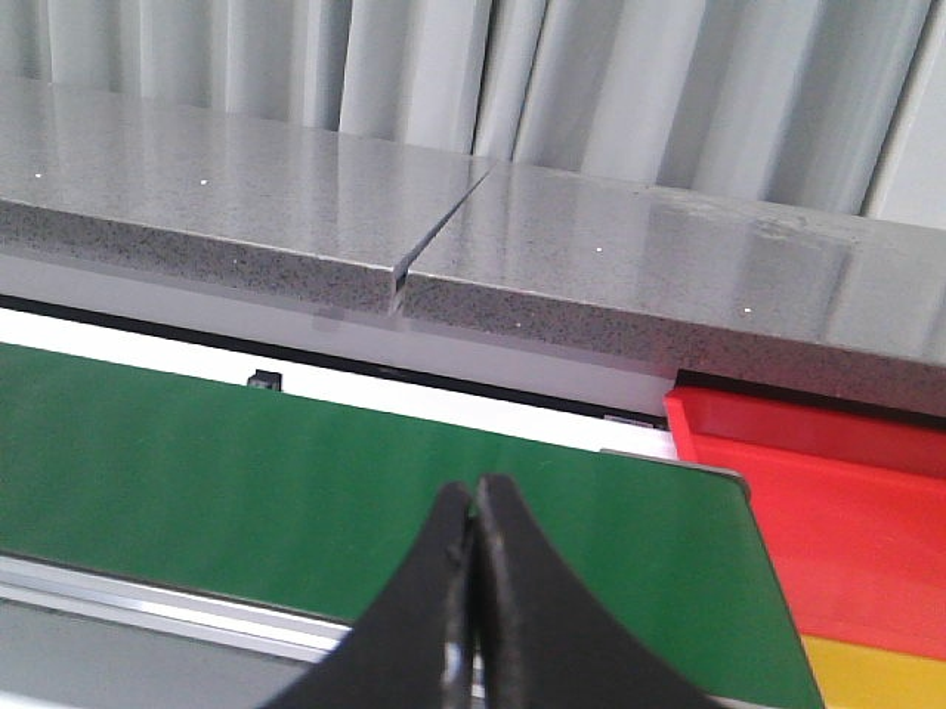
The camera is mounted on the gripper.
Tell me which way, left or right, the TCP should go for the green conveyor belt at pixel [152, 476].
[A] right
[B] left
B
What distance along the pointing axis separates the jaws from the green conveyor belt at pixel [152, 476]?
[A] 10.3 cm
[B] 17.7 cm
B
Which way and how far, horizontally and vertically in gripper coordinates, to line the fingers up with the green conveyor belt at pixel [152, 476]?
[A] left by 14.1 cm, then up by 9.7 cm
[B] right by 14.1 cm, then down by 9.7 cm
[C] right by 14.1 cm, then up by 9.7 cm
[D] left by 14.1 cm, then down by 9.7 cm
D
